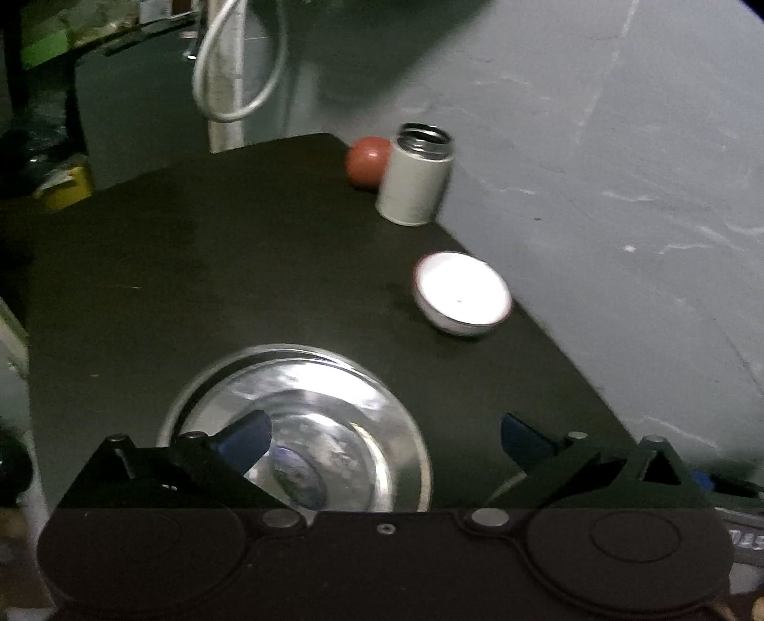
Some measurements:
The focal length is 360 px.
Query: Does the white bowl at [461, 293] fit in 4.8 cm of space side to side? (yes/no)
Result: No.
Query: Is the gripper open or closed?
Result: It is open.
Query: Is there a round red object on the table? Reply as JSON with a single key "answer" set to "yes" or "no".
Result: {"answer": "yes"}
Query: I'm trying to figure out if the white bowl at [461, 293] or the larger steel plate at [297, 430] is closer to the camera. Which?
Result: larger steel plate
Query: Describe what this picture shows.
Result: A gripper is over a dark tabletop beside a grey wall, with shiny metal dishware, a small white bowl, a pale canister with no lid and a round red object on the table.
